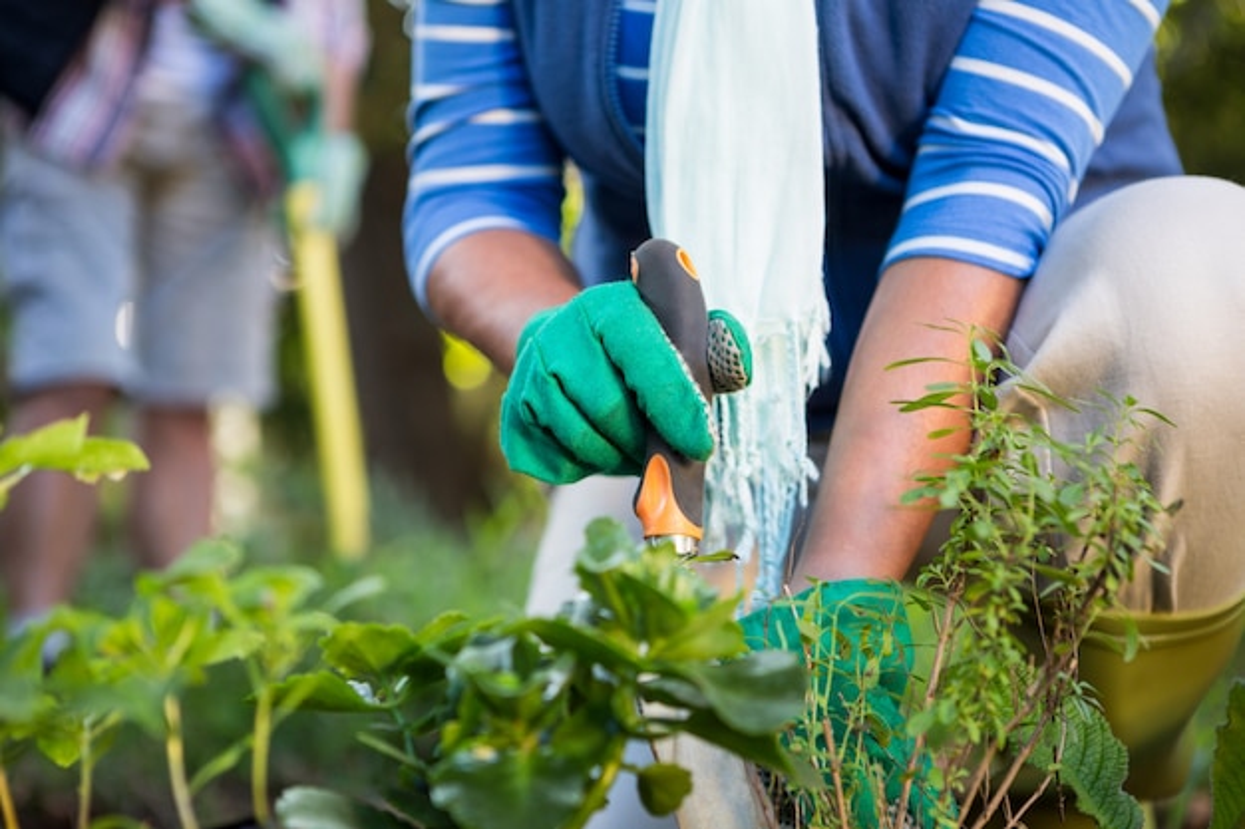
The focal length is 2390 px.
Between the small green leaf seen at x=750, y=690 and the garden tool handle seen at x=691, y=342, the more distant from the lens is the garden tool handle.
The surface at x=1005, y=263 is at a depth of 123.7cm.
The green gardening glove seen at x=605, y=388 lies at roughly 108.0cm from the camera.
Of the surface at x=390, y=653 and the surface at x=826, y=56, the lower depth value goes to the surface at x=390, y=653.
